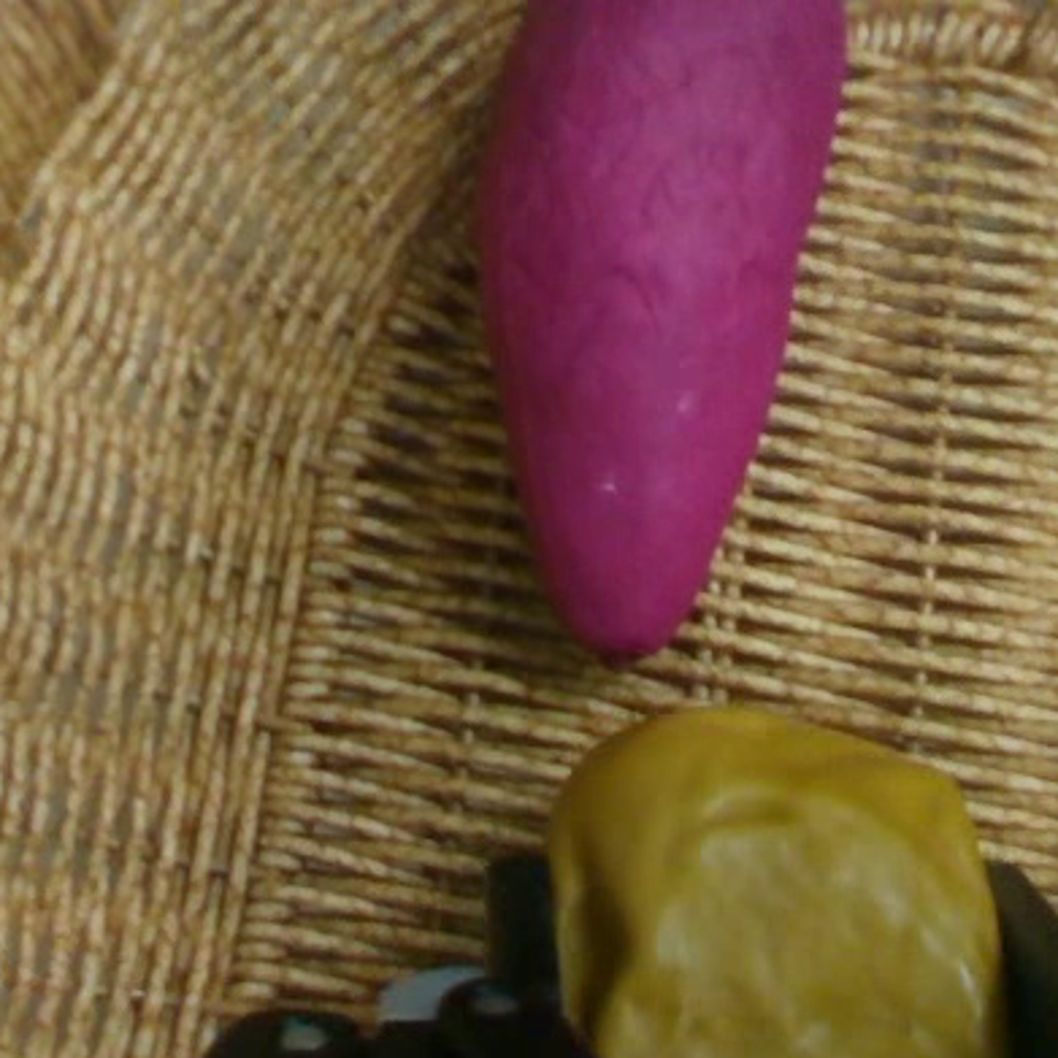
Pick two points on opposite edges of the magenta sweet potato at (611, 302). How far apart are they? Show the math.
Actual size ≈ 4.1 cm
Opposite edges: (482, 274), (783, 341)
Size in the image = √((783 − 482)² + (341 − 274)²) = 308 px
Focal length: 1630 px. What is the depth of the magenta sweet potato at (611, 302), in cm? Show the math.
Distance from the camera = focal length × actual size ÷ size in the image = 1630 × 4.1 ÷ 308 = 21.7 cm
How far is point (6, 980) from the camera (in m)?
0.21
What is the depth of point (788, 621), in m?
0.23
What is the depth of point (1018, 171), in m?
0.25
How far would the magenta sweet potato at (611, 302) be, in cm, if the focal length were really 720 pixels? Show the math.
Distance from the camera = focal length × actual size ÷ size in the image = 720 × 4.1 ÷ 308 = 9.6 cm
